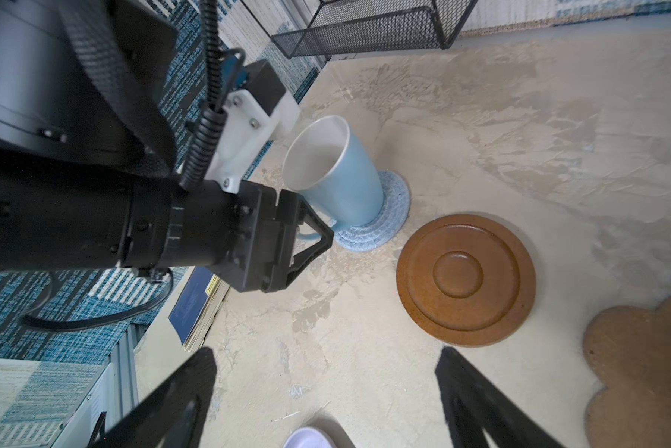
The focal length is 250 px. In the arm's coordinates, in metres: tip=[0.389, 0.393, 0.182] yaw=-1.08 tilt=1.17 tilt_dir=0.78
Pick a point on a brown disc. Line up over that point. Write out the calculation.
Brown disc: at (465, 266)
Where the gripper would land: (434, 387)
Error right in the picture ≈ 0.051 m
Error up in the picture ≈ 0.084 m
Picture right, in the arm's axes = (cos(yaw), sin(yaw)) = (cos(-1.08), sin(-1.08)) = (0.471, -0.882)
Picture up, in the arm's axes = (-sin(yaw), cos(yaw)) = (0.882, 0.471)
Move = error right × picture right + error up × picture up = 0.051 × (0.471, -0.882) + 0.084 × (0.882, 0.471) = (0.098, -0.005) m
New position = tip + move = (0.389, 0.393) + (0.098, -0.005) = (0.487, 0.388) m
Length of the move = √(0.098² + (-0.005)²) = 0.098 m
Lined up before the move (within 0.02 m)? 0.098 ≥ 0.02, so no
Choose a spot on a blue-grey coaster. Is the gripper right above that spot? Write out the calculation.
Blue-grey coaster: at (361, 238)
Where the gripper would land: (434, 387)
Error right in the picture ≈ -0.047 m
Error up in the picture ≈ 0.143 m
Picture right, in the arm's axes = (cos(yaw), sin(yaw)) = (cos(-1.08), sin(-1.08)) = (0.471, -0.882)
Picture up, in the arm's axes = (-sin(yaw), cos(yaw)) = (0.882, 0.471)
Move = error right × picture right + error up × picture up = -0.047 × (0.471, -0.882) + 0.143 × (0.882, 0.471) = (0.104, 0.109) m
New position = tip + move = (0.389, 0.393) + (0.104, 0.109) = (0.493, 0.502) m
Length of the move = √(0.104² + 0.109²) = 0.151 m
Lined up (within 0.02 m)? 0.151 ≥ 0.02, so no
